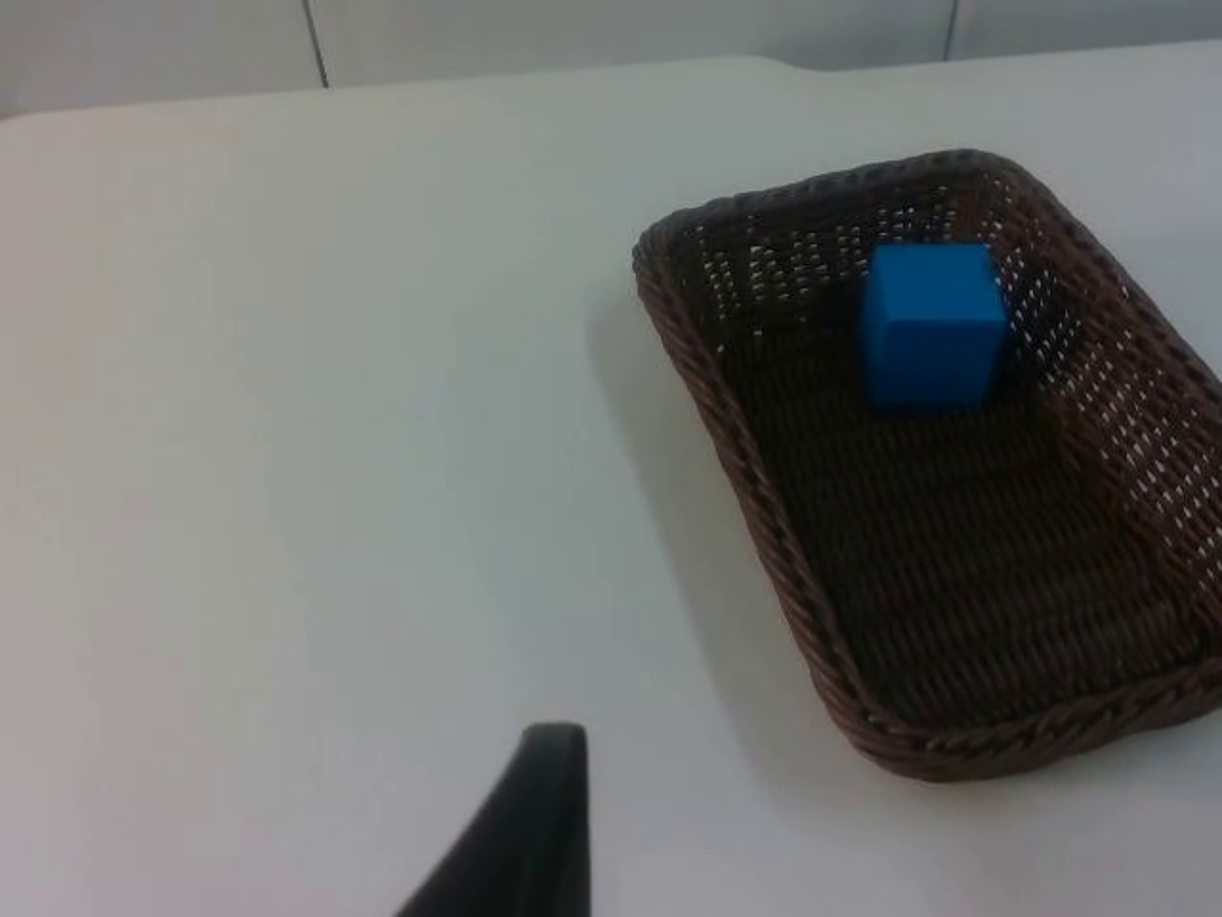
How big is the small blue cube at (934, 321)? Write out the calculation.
Actual span ≈ 7.0 cm
Edge pixels: (934, 245), (934, 405)
Span in the image = 405 - 245 = 160 px
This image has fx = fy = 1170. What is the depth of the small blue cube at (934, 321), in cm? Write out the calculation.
Depth = focal length · actual span / span in the image = 1170 · 7.0 / 160 = 51.2 cm
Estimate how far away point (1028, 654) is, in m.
0.447
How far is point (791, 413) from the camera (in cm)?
53.0
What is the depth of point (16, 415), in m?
0.554
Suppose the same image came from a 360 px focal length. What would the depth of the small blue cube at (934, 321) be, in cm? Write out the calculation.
Depth = focal length · actual span / span in the image = 360 · 7.0 / 160 = 15.8 cm
